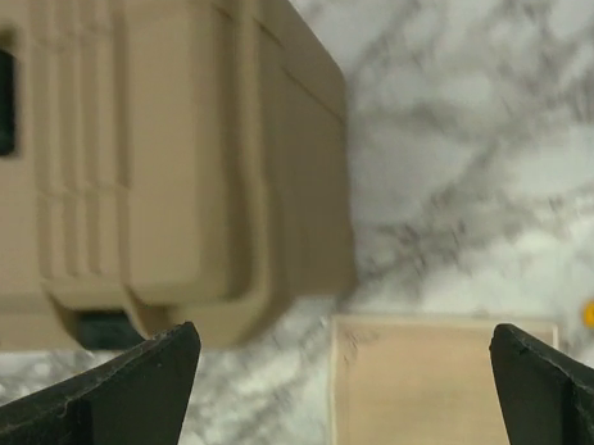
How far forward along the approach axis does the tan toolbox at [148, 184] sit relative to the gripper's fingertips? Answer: Approx. 4.6 inches.
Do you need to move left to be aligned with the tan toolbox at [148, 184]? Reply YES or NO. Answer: YES.
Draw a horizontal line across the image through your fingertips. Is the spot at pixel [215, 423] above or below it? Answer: Below.
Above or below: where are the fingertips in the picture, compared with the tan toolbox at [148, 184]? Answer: Below.
